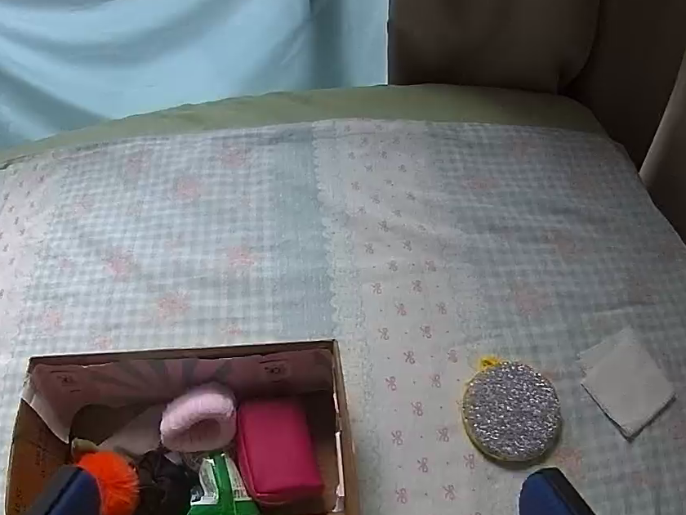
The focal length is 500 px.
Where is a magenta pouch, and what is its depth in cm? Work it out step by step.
Position in the image: (278, 448)
Edge pixels: (262, 399), (288, 503)
Size in pixels = √((288 - 262)² + (503 - 399)²) = 107 px
True size ≈ 10.2 cm
Depth = focal length · true size / size in pixels = 500 · 10.2 / 107 = 47.7 cm
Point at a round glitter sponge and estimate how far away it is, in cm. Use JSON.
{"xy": [512, 414], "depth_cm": 47.5}
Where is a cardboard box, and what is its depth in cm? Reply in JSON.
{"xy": [24, 467], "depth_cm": 41.6}
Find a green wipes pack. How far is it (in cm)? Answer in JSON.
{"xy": [222, 494], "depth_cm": 43.9}
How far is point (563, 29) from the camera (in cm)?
65.7
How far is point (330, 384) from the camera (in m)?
0.505
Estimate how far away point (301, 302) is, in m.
0.586
